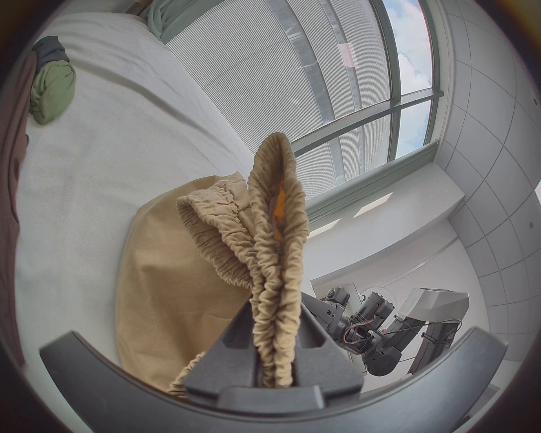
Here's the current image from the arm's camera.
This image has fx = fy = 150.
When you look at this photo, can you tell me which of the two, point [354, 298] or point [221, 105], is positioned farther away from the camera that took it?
point [354, 298]
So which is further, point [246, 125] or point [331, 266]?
point [331, 266]
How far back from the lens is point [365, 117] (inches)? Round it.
42
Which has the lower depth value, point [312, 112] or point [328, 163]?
point [312, 112]
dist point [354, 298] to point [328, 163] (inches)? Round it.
70
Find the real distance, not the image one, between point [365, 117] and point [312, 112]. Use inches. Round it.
21
